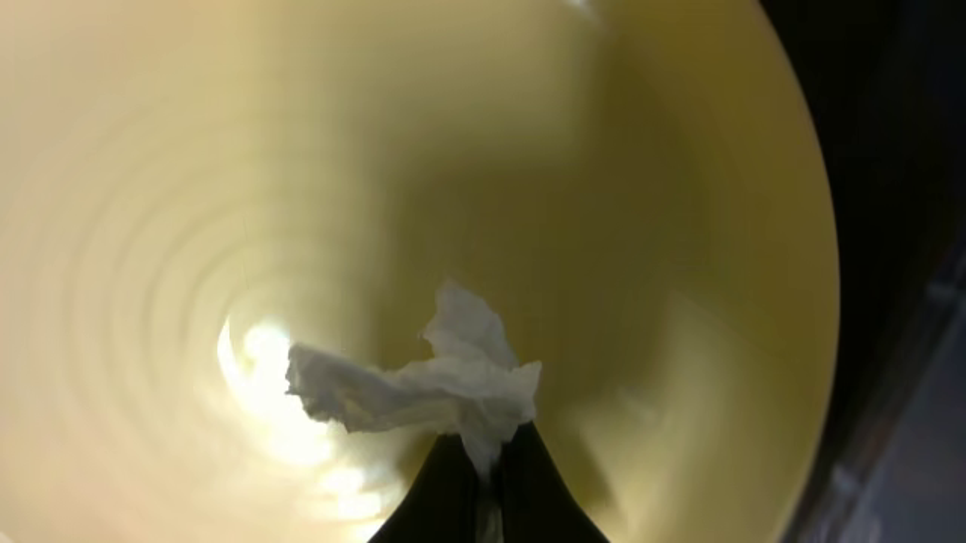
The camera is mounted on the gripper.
Q1. How far is the yellow plate at [287, 157] from the end of the gripper fingers (mm)? Digits only.
A1. 66

